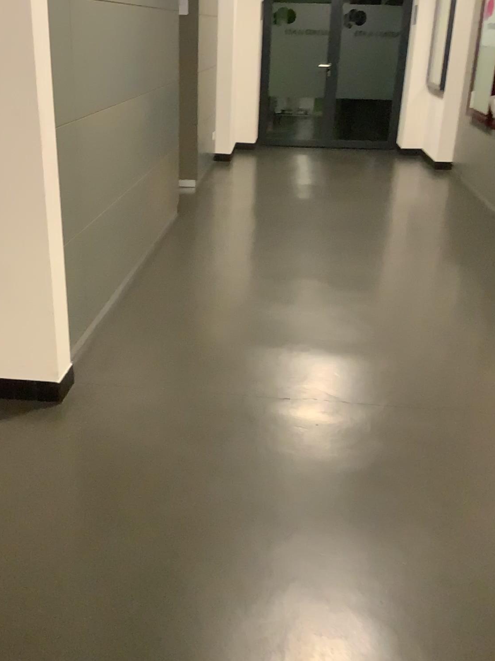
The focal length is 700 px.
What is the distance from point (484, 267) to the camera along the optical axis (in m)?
4.85

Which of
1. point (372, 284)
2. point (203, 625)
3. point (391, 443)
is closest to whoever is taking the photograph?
point (203, 625)

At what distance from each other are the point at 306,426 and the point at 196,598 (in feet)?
3.35

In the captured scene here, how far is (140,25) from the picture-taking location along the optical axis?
4184mm

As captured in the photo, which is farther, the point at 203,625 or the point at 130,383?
the point at 130,383

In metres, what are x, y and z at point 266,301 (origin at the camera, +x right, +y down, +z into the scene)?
(0.11, -0.17, 4.16)

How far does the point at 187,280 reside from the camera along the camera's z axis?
4.44 meters

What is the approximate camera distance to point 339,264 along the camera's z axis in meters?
4.83

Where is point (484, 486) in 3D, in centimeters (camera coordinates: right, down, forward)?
(84, 55, 255)

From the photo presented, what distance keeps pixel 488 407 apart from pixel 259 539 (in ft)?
4.40

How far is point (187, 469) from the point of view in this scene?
257cm

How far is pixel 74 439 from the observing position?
271 cm

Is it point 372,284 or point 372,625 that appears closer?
point 372,625

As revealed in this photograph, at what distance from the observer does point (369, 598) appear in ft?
6.69

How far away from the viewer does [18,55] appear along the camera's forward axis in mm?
2430

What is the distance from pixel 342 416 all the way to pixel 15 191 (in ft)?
5.21

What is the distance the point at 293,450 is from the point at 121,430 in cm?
68

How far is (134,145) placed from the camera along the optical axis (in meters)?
4.18

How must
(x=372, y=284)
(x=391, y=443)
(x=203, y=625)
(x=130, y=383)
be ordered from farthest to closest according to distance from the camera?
(x=372, y=284)
(x=130, y=383)
(x=391, y=443)
(x=203, y=625)

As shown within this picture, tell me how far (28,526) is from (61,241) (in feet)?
4.13

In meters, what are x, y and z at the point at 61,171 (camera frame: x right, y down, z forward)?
(-0.80, -0.68, 2.97)

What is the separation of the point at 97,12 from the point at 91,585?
2.58 m
